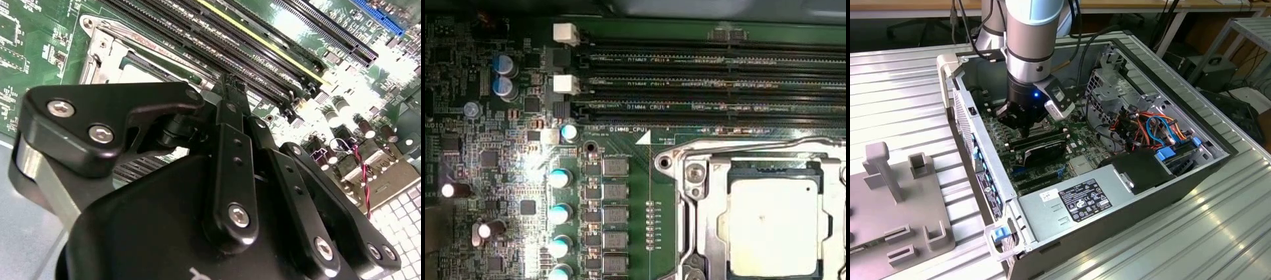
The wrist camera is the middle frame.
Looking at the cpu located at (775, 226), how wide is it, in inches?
1.7

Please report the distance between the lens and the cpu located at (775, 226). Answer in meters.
0.174

